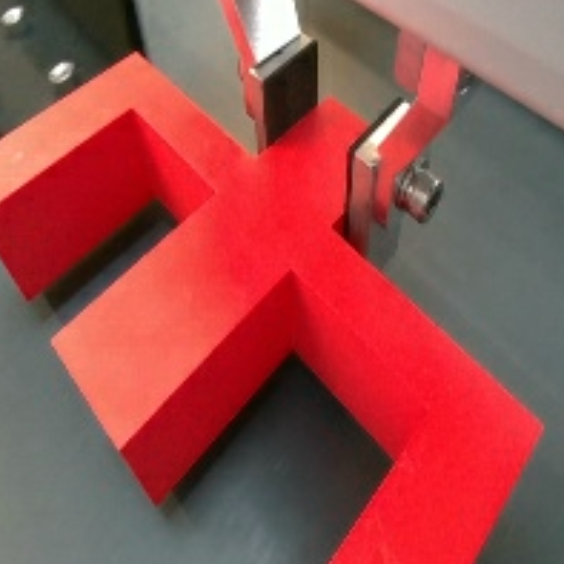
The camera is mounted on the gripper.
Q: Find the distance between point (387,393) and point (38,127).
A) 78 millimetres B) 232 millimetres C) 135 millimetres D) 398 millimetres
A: C
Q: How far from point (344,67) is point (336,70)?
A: 5 millimetres
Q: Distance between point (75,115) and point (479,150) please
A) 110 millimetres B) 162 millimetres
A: B
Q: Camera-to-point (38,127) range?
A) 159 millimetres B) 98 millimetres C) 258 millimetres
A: A
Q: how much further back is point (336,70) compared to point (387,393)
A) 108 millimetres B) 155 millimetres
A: A
